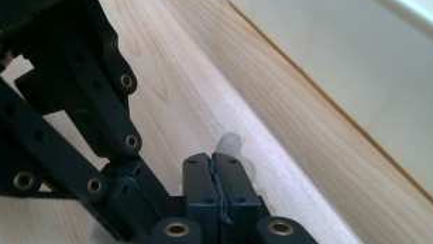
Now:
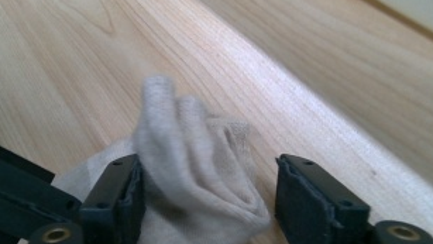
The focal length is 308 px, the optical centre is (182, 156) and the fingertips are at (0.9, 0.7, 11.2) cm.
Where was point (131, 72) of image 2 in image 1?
[179, 137]
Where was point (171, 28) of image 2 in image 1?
[209, 102]
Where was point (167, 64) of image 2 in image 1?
[207, 136]
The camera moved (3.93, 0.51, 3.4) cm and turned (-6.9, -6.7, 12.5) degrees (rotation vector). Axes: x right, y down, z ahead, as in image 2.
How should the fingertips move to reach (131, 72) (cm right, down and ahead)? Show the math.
Match in image 1: (179, 137)
Lens distortion: small
Without the rotation = (179, 137) rotated by (6.9, 6.7, -12.5) degrees = (207, 97)
Parallax in x = 207 - 131 = 76 px
Pixels from centre = 207 - 182 = 25 px
Depth = (focal length * move right - pixels from centre * move ahead) / parallax = (308 * 3.93 - 25 * 3.4) / 76 = (1210.44 - 85) / 76 = 1125.44 / 76 = 14.8 cm
Right of the camera = (x - centre x) * depth / focal length = (131 - 182) * 14.8 / 308 = -2.5 cm
Down from the camera = (y - centre y) * depth / focal length = (72 - 156) * 14.8 / 308 = -4.0 cm
From the fingertips = (right, down, depth) - fingertips = (-2.5, -4.0, 14.8) - (0.9, 0.7, 11.2) = (-3.4, -4.7, 3.6) cm
If I closed now, would that point be between the fingertips? no
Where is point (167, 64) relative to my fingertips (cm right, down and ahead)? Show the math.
Match in image 1: (207, 136)
Lens distortion: small
Without the rotation = (207, 136) rotated by (6.9, 6.7, -12.5) degrees = (235, 89)
Parallax in x = 235 - 167 = 68 px
Pixels from centre = 235 - 182 = 53 px
Depth = (focal length * move right - pixels from centre * move ahead) / parallax = (308 * 3.93 - 53 * 3.4) / 68 = (1210.44 - 180.2) / 68 = 1030.24 / 68 = 15.2 cm
Right of the camera = (x - centre x) * depth / focal length = (167 - 182) * 15.2 / 308 = -0.7 cm
Down from the camera = (y - centre y) * depth / focal length = (64 - 156) * 15.2 / 308 = -4.5 cm
From the fingertips = (right, down, depth) - fingertips = (-0.7, -4.5, 15.2) - (0.9, 0.7, 11.2) = (-1.6, -5.2, 4.0) cm
If I closed now, would that point be between the fingertips? no
